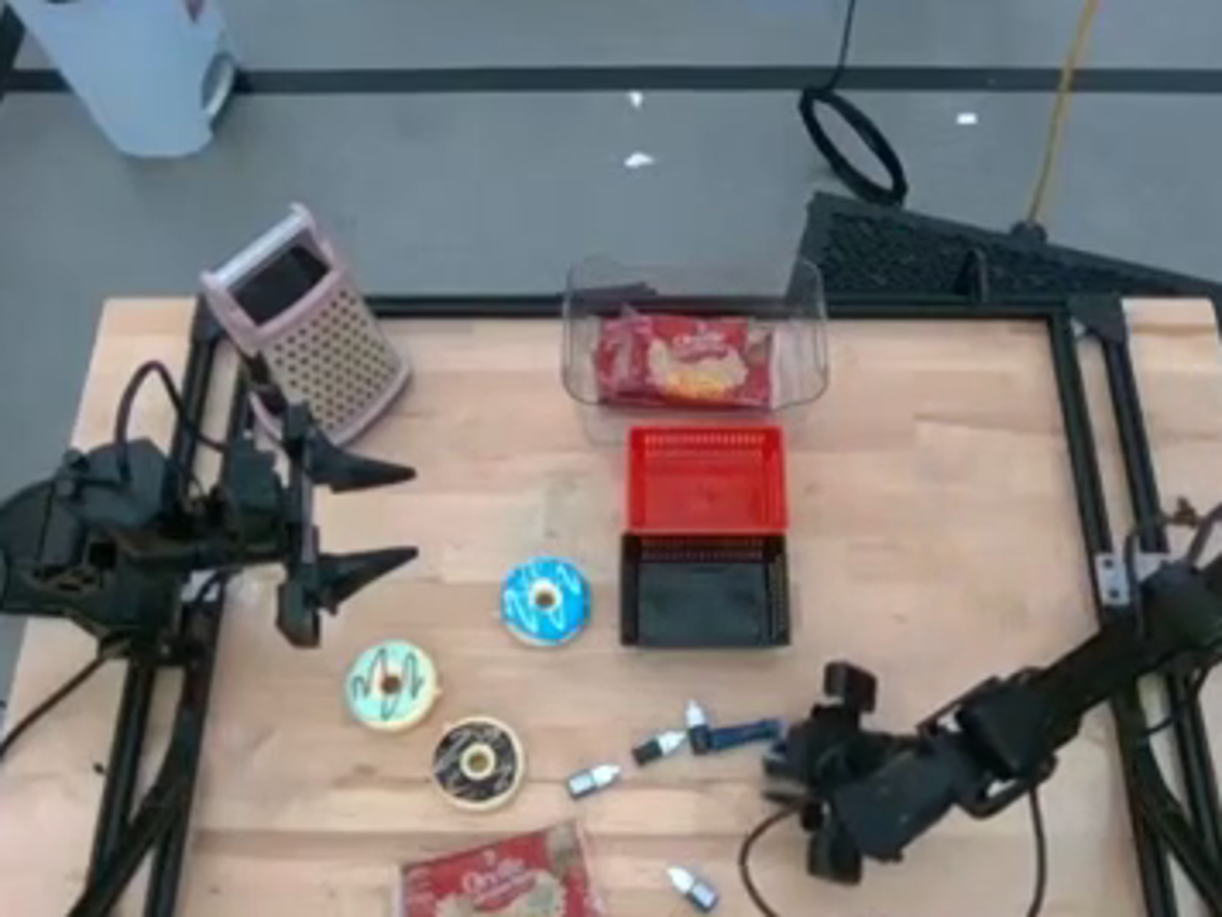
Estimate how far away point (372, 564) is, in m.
0.797
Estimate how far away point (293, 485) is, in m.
0.827
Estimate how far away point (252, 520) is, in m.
0.753
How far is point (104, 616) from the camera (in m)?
0.893
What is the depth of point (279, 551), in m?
0.798
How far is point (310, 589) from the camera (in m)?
0.775
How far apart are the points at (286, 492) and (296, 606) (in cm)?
9.9
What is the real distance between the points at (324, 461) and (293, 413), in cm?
4.5
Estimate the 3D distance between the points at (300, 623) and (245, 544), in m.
0.074
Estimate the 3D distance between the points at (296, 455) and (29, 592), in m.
0.265
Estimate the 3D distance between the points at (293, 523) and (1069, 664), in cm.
55.7
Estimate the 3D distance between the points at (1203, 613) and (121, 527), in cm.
69.4
